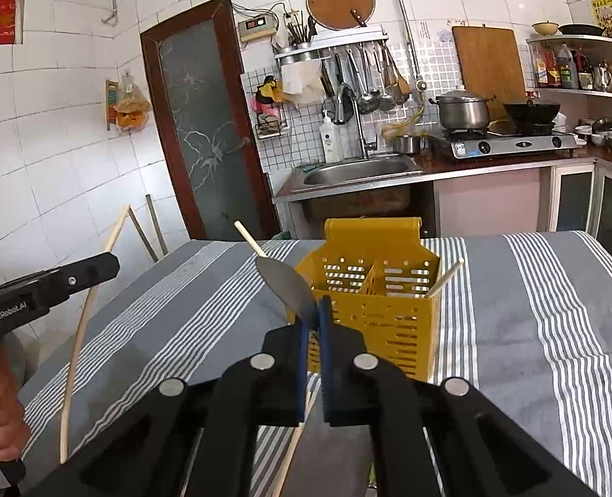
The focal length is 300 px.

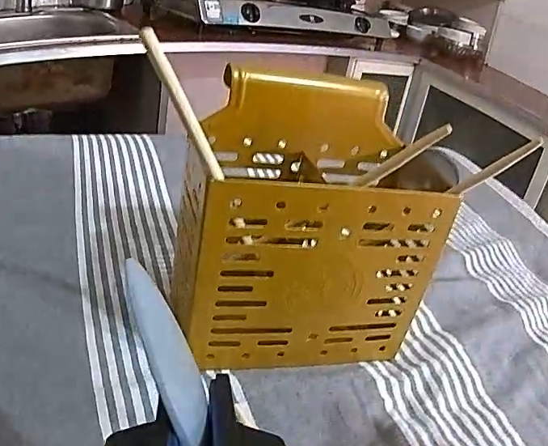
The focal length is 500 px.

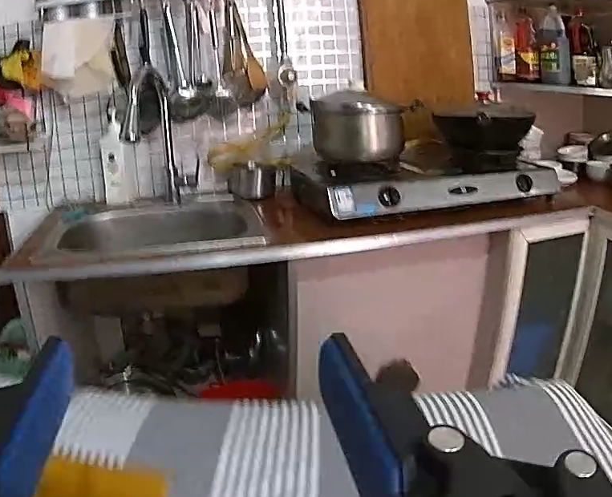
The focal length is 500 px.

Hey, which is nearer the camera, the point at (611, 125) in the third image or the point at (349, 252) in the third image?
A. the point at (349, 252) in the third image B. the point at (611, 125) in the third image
A

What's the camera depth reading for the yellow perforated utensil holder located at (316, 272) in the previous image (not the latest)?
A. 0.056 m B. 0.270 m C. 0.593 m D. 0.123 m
B

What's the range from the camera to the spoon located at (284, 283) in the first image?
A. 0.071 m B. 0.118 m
B

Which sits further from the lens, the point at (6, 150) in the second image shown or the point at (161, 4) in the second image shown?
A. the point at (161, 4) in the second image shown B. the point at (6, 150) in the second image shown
A

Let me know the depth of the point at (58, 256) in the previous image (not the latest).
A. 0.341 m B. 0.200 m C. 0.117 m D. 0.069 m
A

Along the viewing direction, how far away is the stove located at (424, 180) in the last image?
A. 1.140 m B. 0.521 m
A

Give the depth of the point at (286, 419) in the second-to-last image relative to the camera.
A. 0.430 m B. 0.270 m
B

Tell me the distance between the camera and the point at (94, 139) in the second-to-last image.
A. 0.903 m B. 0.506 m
B

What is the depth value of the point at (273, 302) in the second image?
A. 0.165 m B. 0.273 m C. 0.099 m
B

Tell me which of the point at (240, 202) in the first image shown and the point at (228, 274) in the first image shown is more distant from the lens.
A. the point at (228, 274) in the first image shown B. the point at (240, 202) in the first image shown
B

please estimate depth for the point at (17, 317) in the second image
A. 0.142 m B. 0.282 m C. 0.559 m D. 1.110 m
B

